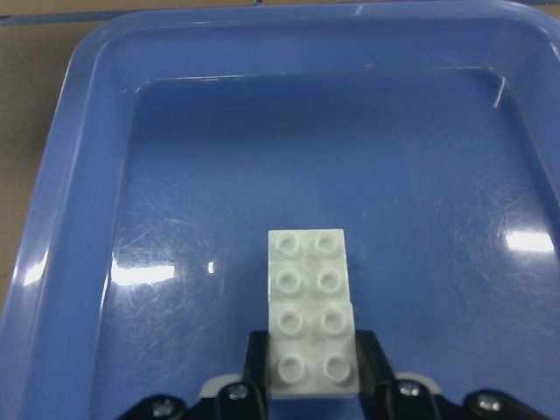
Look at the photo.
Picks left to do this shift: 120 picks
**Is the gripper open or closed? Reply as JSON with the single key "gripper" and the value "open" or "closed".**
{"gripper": "closed"}

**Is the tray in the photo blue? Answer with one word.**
Yes

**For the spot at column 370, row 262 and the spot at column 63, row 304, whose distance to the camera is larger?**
the spot at column 370, row 262

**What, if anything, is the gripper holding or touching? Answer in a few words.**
A white studded toy brick

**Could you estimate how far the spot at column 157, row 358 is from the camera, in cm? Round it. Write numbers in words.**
seventeen centimetres

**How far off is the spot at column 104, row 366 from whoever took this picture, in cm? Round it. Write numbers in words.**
seventeen centimetres

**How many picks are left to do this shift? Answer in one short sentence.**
There are 120 picks left to do this shift.

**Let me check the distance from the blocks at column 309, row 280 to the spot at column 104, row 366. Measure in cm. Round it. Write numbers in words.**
nine centimetres

